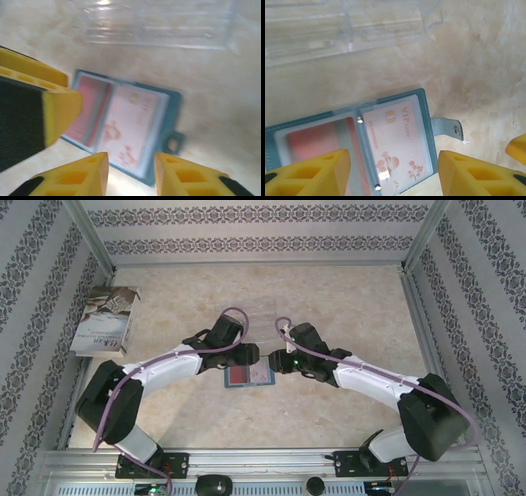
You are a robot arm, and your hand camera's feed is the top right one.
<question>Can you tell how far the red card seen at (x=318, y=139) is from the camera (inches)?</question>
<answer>5.4 in.</answer>
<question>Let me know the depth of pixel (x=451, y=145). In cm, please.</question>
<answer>20.8 cm.</answer>
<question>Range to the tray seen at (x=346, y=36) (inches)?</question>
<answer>6.2 in.</answer>
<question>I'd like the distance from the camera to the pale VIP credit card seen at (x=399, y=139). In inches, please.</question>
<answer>6.6 in.</answer>
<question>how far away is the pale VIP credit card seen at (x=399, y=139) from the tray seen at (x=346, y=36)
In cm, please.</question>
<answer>11.6 cm.</answer>
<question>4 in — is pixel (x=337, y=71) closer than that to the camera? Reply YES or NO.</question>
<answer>NO.</answer>
